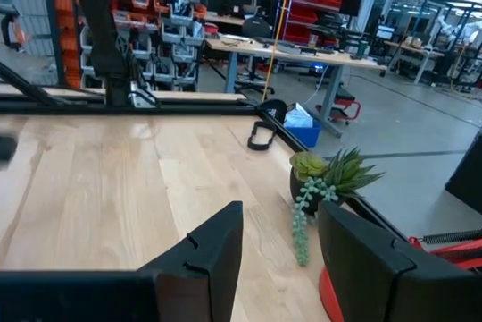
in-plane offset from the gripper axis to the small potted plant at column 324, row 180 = right by 9.7 centimeters, down by 12.0 centimeters
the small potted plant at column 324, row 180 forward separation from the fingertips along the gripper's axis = 29.8 centimeters
